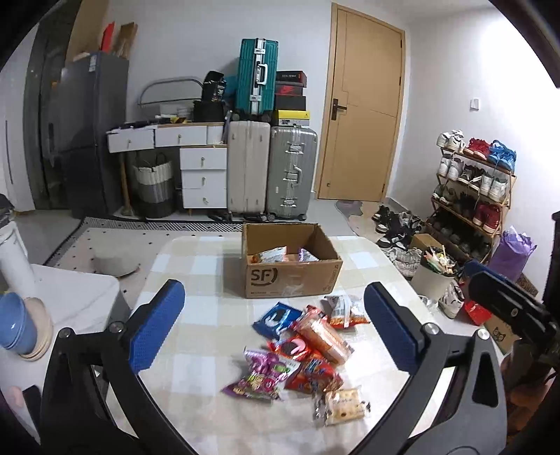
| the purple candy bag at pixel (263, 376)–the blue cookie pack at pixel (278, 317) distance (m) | 0.149 |
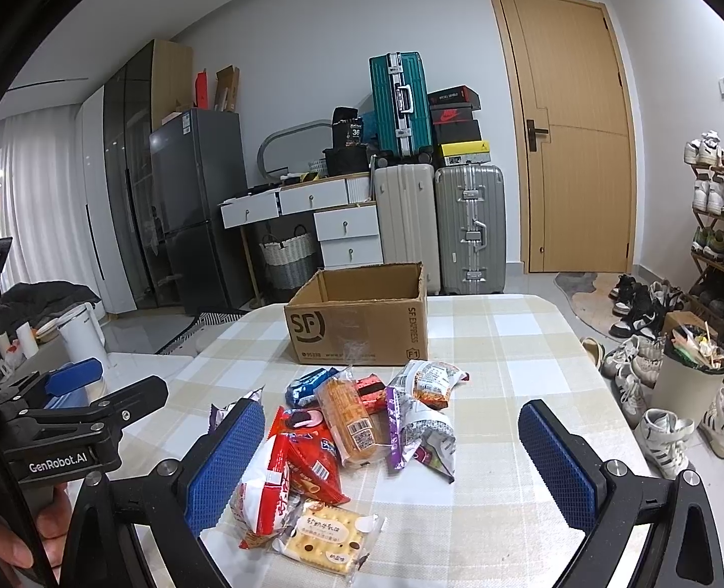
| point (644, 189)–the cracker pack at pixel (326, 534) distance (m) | 3.214 |
